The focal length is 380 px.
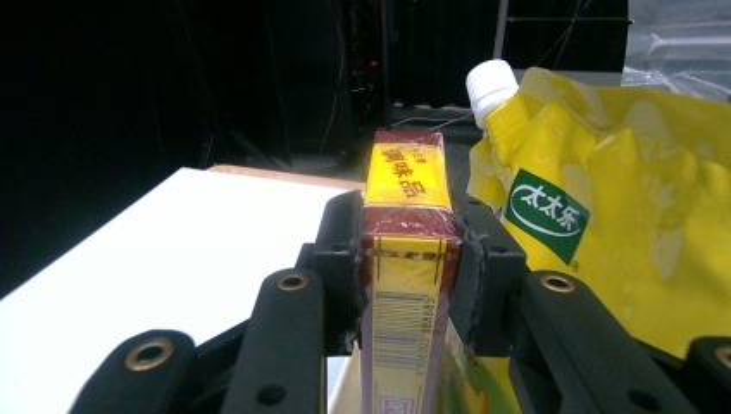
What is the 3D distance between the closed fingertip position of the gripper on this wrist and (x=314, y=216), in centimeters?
30.6

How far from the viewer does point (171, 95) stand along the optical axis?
128.7cm

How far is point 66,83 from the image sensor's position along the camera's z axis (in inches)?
37.38

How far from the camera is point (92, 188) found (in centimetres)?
103.7

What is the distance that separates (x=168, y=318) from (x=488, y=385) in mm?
272

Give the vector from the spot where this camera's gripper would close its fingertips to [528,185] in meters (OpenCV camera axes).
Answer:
(0.046, -0.014, 0.014)

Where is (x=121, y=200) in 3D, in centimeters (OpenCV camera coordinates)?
(-73.9, -1.6, 113.1)

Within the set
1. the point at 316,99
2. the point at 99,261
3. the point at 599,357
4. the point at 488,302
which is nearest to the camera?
the point at 599,357

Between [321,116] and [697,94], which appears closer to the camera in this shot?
[697,94]

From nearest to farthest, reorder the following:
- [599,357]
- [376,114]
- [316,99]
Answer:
[599,357]
[316,99]
[376,114]

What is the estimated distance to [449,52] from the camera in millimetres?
1941

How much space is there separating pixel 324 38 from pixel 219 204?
1044 millimetres

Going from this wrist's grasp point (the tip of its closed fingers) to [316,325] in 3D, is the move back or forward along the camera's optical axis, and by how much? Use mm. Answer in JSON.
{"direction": "back", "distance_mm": 53}

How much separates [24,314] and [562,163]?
42.6 centimetres

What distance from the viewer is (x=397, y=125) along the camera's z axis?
2020 mm

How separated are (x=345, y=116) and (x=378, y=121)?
0.966 ft

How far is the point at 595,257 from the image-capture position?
0.342ft

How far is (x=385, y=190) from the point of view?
9.8 centimetres

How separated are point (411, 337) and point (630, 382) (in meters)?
0.054

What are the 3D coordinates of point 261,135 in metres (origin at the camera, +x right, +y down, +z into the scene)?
(-0.421, -0.289, 1.524)

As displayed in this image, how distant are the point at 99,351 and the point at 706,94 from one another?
401 mm

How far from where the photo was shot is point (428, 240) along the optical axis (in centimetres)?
8.3

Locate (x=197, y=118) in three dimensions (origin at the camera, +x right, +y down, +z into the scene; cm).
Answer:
(-63.2, -33.3, 141.1)

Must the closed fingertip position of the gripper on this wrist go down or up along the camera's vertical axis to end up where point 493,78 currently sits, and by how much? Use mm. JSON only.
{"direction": "up", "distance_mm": 59}

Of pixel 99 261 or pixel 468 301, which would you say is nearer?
pixel 468 301

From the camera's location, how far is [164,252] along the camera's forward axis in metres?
0.378

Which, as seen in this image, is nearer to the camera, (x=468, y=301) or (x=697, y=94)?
(x=468, y=301)
